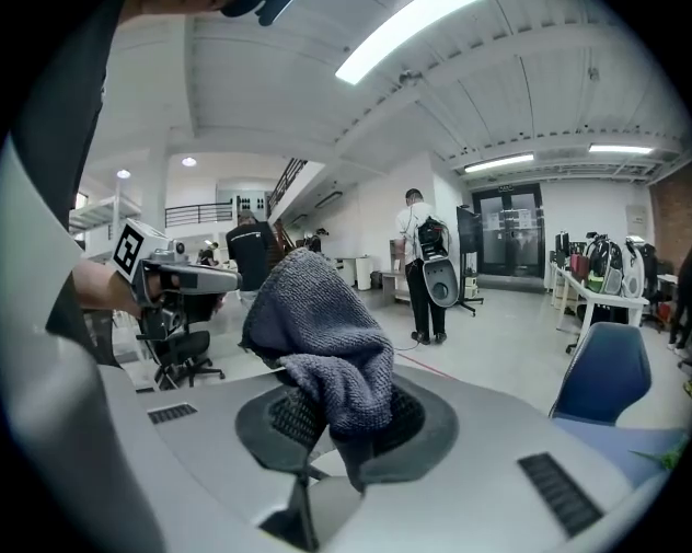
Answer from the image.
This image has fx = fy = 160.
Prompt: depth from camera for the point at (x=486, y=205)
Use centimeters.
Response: 365.4 cm

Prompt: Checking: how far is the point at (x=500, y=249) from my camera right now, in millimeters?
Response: 3533 mm

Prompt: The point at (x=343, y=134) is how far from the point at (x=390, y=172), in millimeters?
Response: 1393 mm

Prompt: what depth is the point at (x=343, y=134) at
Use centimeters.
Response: 210.5 cm

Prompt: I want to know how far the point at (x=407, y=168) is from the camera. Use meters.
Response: 2.762 m

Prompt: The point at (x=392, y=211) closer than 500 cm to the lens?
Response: yes

